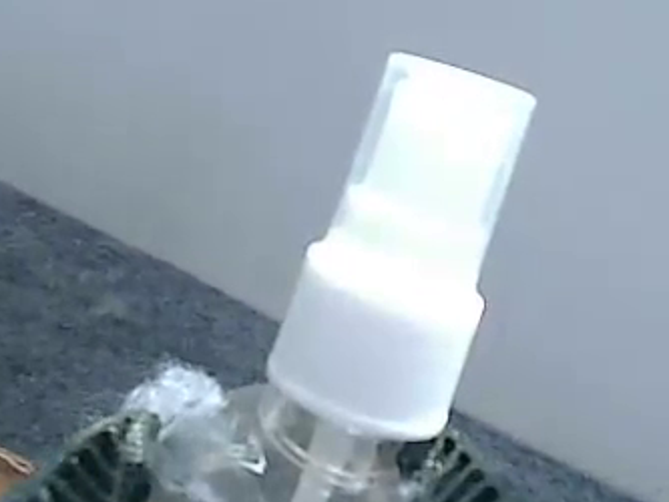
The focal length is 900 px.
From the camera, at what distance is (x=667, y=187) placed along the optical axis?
255 mm

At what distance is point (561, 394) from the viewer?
11.45 inches

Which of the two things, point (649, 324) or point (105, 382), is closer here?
point (105, 382)

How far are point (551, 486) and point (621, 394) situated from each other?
37mm

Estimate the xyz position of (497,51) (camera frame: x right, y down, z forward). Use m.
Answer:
(0.044, -0.054, 0.246)

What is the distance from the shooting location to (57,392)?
0.767ft

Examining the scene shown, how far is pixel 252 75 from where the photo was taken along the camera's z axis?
26.3 cm

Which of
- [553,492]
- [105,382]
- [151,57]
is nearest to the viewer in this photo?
[105,382]

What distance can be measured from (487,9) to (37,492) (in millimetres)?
184

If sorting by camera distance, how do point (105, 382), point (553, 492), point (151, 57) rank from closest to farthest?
1. point (105, 382)
2. point (151, 57)
3. point (553, 492)

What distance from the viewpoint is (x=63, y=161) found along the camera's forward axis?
288 mm

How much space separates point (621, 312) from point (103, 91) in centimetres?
17.0

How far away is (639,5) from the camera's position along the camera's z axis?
234mm

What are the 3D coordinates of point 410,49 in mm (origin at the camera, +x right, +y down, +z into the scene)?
(21, -56, 251)

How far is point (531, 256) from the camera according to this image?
0.27 meters

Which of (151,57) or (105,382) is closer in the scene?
(105,382)

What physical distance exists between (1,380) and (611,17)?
183 millimetres

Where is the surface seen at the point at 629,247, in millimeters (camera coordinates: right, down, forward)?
(85, -1, 265)

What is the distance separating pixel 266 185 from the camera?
27.8 cm

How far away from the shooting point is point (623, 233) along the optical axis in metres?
0.26

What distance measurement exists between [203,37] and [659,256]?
146 mm

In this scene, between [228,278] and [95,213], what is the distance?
48 millimetres
